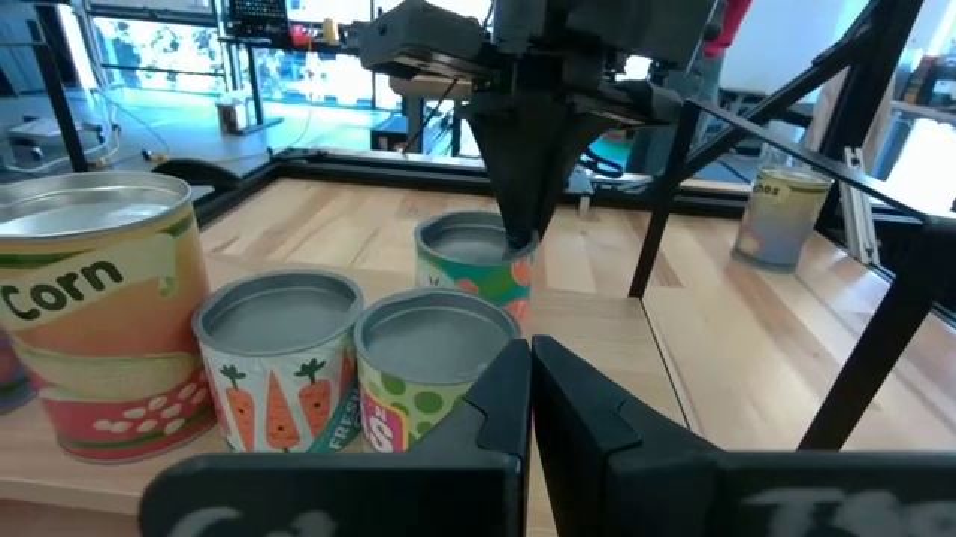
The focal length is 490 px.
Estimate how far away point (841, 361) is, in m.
0.374
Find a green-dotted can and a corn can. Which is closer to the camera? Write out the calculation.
Green-dotted can: at (433, 358), depth ≈ 19.0 cm
Corn can: at (90, 312), depth ≈ 16.3 cm
Comparison: 16.3 < 19.0
Closer: corn can
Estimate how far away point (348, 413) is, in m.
0.204
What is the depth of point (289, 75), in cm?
361.6
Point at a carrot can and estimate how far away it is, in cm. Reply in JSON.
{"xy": [277, 372], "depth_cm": 17.7}
